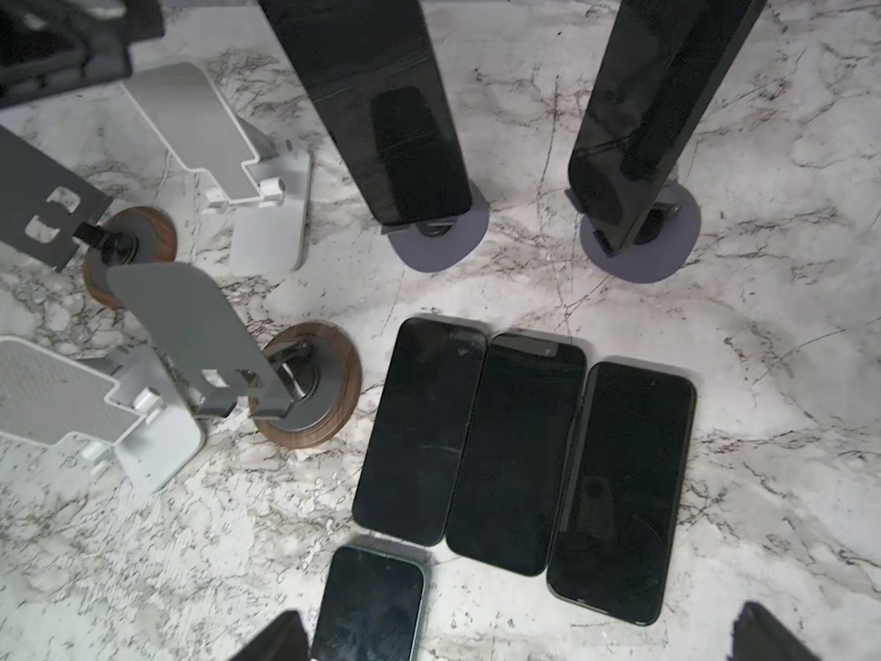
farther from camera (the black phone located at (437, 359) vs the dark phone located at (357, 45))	black phone
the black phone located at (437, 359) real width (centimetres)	7
